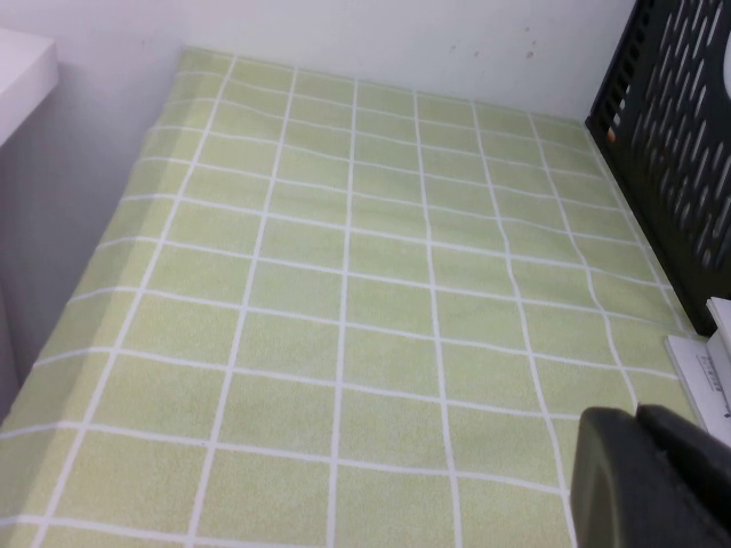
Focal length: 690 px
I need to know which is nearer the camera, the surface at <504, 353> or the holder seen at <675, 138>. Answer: Should be the surface at <504, 353>.
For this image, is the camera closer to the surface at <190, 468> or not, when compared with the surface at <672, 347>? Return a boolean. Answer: True
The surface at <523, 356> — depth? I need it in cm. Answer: That's 35.2cm.
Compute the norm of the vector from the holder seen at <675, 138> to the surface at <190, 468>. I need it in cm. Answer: About 37.6cm, straight-line.
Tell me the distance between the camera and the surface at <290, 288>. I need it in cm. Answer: It's 35.5cm away.
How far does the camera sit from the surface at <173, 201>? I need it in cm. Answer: The depth is 39.3cm.
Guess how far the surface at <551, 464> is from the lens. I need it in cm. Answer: 30.1cm from the camera.
